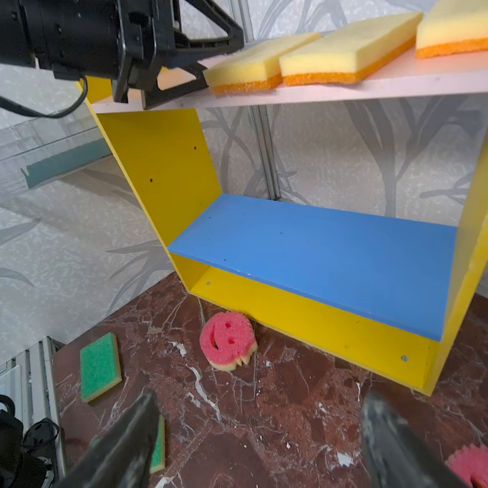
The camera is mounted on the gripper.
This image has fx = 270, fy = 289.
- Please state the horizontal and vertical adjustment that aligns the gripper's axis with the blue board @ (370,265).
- 179 mm to the right, 126 mm down
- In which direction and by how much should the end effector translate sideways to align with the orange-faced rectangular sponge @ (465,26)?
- 143 mm to the right
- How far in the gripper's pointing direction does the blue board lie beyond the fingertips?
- 299 mm
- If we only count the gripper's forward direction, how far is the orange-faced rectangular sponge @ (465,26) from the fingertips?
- 163 mm
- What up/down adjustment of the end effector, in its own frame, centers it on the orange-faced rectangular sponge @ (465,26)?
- 128 mm up
